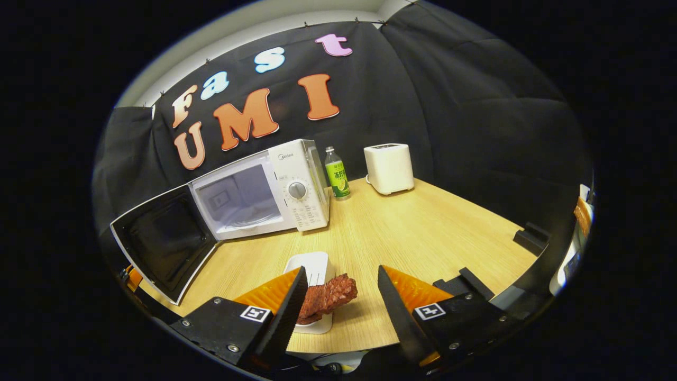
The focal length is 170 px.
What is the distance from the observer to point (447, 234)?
0.895ft

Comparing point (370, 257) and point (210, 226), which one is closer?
point (370, 257)

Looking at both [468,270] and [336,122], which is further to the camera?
[336,122]

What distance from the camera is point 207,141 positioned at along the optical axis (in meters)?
0.700

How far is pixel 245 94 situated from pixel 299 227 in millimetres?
833

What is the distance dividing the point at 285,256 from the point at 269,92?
0.847 m

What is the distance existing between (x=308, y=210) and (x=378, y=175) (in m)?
0.250

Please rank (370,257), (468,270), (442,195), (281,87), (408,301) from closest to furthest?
(408,301) → (468,270) → (370,257) → (442,195) → (281,87)

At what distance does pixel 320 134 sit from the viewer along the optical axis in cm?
76.9

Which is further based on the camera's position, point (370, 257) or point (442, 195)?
point (442, 195)

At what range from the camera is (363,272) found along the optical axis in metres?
0.253

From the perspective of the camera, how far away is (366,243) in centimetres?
33.2

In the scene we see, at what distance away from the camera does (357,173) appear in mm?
860

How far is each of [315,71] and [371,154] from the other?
2.072 ft

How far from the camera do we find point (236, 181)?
535 millimetres

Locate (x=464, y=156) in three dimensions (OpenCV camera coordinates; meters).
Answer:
(0.593, -0.207, 0.628)

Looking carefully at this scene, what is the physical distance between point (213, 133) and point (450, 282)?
114.5 centimetres

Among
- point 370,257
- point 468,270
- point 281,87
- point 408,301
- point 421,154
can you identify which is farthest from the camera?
point 421,154

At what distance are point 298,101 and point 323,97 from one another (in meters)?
0.128

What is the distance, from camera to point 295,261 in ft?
0.809

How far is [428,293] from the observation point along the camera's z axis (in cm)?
8.3

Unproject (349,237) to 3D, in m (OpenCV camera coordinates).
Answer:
(0.020, 0.110, 0.372)

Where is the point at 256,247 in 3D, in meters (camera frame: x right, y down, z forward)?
(-0.234, 0.167, 0.409)
